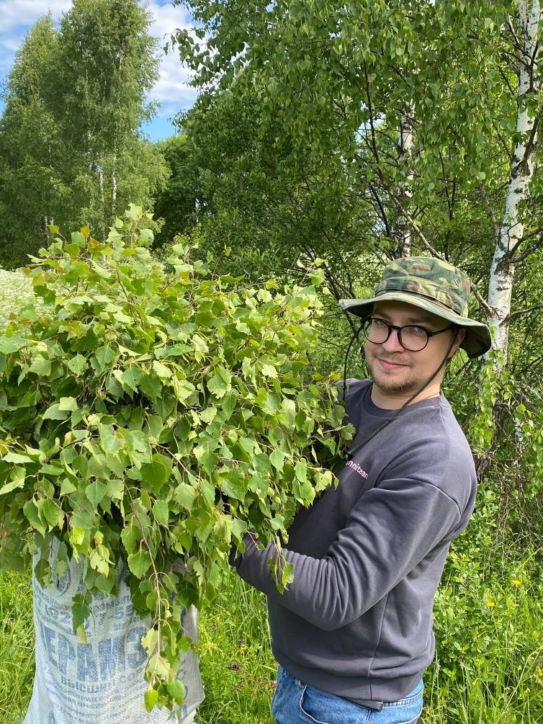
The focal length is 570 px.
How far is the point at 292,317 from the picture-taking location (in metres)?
1.67

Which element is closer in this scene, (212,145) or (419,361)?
(419,361)

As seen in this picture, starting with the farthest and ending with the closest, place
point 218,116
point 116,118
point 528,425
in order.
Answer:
point 116,118
point 218,116
point 528,425

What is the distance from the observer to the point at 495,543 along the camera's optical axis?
12.9ft

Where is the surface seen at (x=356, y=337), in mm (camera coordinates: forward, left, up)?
(2044, -302, 86)

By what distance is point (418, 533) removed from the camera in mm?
1485

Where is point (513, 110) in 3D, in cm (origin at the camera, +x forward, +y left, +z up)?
(344, -144, 149)

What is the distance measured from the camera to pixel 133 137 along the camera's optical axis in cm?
2435

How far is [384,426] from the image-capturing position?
1706 mm

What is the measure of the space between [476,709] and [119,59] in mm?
26140

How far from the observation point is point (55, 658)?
1.58m

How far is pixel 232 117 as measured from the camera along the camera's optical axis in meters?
5.67

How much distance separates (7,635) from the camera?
2835 mm

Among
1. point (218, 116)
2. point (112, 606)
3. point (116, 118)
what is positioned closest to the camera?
point (112, 606)

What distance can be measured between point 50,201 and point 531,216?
81.7 ft

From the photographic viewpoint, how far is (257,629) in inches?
122

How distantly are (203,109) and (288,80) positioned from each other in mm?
2088

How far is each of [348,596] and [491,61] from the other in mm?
3629

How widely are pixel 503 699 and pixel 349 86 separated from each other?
3807 millimetres

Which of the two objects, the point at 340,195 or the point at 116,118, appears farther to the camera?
the point at 116,118

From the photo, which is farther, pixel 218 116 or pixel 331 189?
pixel 218 116

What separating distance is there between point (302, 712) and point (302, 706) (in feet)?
0.06

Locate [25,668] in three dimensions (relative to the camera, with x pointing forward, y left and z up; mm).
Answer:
(2703, 1191, -1483)
